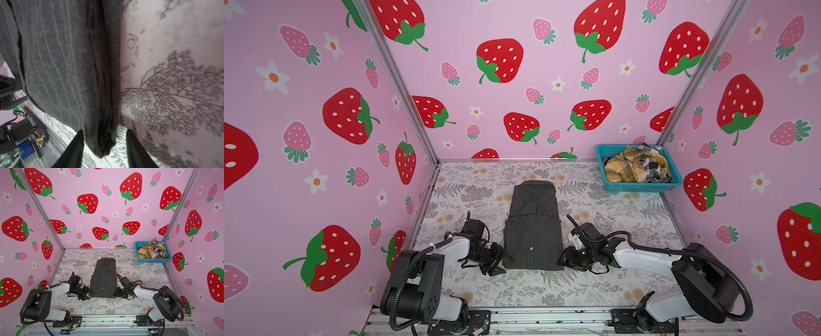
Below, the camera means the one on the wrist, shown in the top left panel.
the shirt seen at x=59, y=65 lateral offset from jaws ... 33mm to the left
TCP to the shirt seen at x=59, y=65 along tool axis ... 6mm
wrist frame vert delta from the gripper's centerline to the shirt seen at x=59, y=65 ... 66mm up
